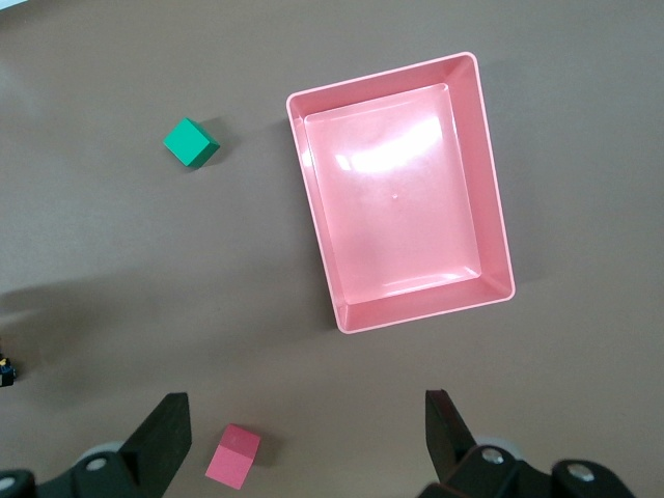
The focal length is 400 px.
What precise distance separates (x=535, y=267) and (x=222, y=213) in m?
0.498

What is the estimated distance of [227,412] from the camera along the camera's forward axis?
682mm

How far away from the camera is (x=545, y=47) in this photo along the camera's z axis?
0.576 m

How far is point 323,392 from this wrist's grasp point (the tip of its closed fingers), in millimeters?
538

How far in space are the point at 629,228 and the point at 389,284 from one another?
1.239ft

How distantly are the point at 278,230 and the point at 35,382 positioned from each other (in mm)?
502

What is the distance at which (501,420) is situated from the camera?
0.668m

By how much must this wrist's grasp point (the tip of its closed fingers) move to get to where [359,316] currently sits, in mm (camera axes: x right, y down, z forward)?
(48, 39, 433)

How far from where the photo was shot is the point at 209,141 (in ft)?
1.860

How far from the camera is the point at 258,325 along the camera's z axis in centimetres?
65.6

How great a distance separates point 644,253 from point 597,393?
0.786ft

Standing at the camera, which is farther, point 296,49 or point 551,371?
point 551,371

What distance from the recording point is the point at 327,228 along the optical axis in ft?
2.020

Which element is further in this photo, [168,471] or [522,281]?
[522,281]

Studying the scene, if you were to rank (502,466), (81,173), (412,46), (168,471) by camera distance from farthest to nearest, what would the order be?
1. (81,173)
2. (412,46)
3. (168,471)
4. (502,466)

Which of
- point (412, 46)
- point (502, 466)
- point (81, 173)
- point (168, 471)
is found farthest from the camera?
point (81, 173)

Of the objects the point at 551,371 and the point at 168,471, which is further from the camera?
the point at 551,371

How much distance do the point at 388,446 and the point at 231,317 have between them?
13.57 inches

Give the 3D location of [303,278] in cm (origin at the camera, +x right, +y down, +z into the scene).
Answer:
(-5.0, 4.5, 64.2)

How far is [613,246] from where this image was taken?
0.617m

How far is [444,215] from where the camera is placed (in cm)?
61.7

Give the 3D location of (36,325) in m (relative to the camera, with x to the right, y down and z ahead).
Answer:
(-0.501, 0.126, 0.668)

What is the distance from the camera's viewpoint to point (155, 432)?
0.120 m

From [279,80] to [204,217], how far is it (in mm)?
238

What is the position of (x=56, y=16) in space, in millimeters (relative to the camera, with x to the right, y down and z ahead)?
(-413, -349, 592)

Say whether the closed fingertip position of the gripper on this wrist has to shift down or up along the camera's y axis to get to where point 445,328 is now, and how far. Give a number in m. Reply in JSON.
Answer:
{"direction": "down", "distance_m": 0.066}

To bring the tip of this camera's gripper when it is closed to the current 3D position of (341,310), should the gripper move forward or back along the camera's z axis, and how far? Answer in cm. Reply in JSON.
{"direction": "forward", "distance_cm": 42.3}
